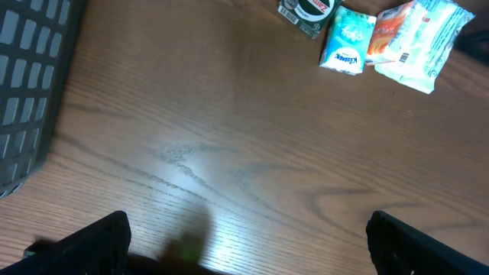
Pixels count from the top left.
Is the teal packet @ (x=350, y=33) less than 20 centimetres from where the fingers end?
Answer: nope
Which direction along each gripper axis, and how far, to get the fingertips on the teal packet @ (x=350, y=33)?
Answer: right: 13.3 centimetres, up: 5.3 centimetres, forward: 27.0 centimetres
